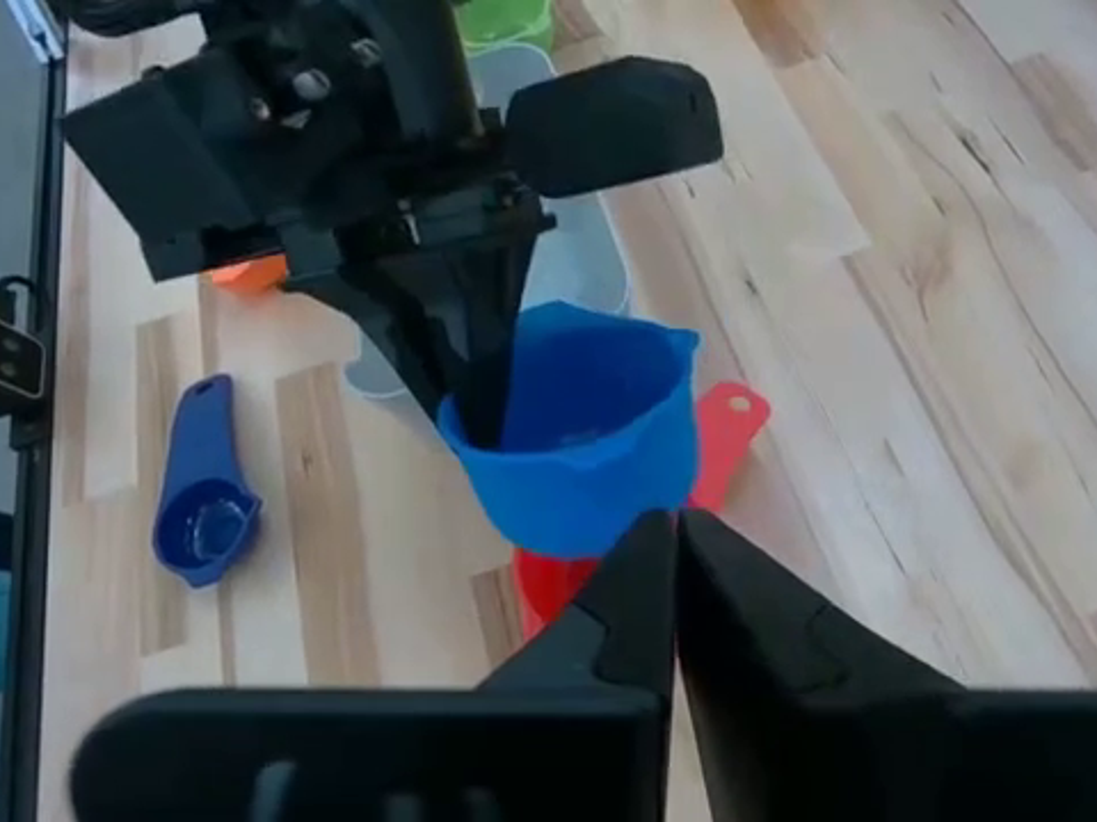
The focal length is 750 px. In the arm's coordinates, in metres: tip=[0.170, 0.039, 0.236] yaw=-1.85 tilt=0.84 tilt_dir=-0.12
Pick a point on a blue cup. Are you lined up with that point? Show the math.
Blue cup: pixel (577, 423)
Where the gripper would land if lowered straight down: (733, 706)
Error right in the image: about -0.045 m
Error up in the image: about 0.085 m
Image right, in the arm's axes = (cos(yaw), sin(yaw)) = (cos(-1.85), sin(-1.85)) = (-0.276, -0.961)
Image up, in the arm's axes = (-sin(yaw), cos(yaw)) = (0.961, -0.276)
Move = error right * image right + error up * image up = -0.045 * (-0.276, -0.961) + 0.085 * (0.961, -0.276) = (0.094, 0.020) m
Target = tip + move = (0.170, 0.039) + (0.094, 0.020) = (0.264, 0.059) m
Distance to move = sqrt(0.094^2 + 0.020^2) = 0.096 m
Lined up (within 0.02 m)? 0.096 >= 0.02, so no
